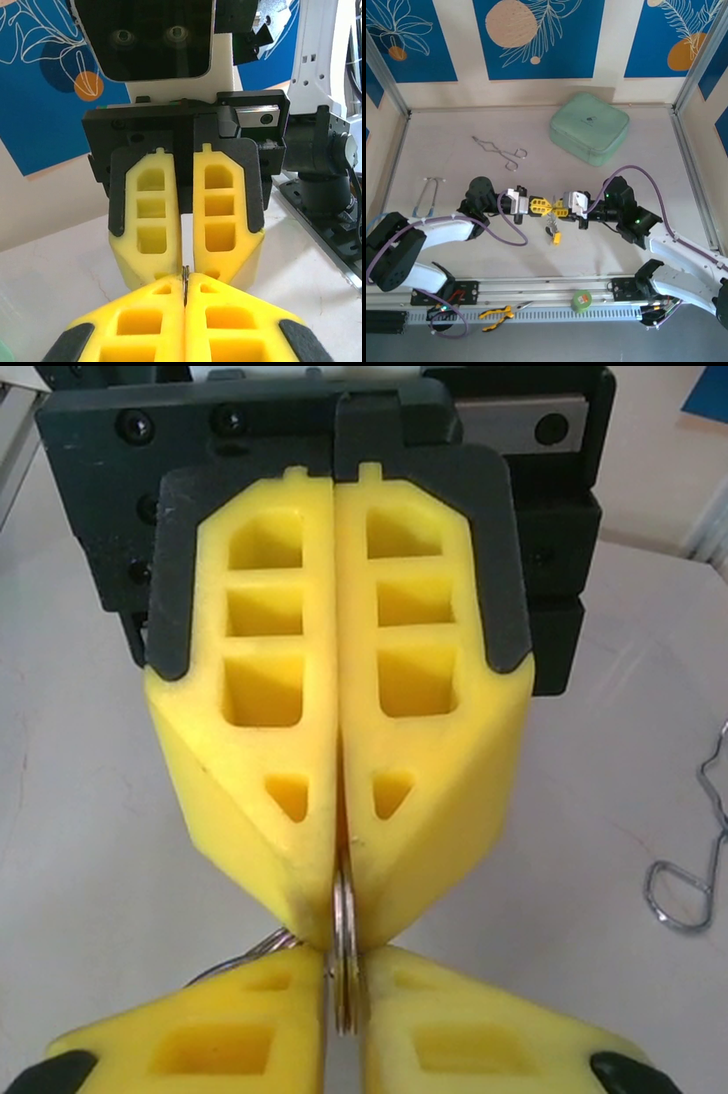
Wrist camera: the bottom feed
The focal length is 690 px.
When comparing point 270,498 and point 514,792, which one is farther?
point 514,792

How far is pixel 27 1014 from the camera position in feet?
0.837

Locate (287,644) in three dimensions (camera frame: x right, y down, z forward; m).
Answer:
(-0.010, -0.011, 0.091)

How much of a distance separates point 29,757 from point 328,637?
29.5cm

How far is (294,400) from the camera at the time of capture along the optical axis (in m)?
0.113

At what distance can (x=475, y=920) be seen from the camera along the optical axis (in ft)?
1.147

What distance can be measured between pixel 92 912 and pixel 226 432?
9.31 inches

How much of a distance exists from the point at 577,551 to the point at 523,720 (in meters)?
0.060

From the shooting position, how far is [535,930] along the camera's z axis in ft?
1.166

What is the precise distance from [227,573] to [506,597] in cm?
3.9

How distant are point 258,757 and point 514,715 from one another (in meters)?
0.033

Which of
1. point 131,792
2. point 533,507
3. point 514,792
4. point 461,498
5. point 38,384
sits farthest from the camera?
point 38,384

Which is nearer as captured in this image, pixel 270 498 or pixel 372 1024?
pixel 372 1024

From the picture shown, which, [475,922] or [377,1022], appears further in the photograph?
[475,922]

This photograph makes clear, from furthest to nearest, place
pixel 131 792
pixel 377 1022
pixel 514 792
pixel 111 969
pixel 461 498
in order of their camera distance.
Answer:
pixel 514 792 > pixel 131 792 > pixel 111 969 > pixel 461 498 > pixel 377 1022

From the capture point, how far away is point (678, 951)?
0.375 meters

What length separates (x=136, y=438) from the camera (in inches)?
4.60

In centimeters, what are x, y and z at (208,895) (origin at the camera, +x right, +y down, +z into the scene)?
(-7.1, 7.6, 31.4)

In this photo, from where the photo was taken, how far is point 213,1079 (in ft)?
0.195

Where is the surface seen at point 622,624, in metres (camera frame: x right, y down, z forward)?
(0.231, -0.093, 0.626)

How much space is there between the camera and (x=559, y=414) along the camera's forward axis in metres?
0.126

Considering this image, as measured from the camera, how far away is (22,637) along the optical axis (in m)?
0.393

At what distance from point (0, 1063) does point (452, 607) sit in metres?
0.246
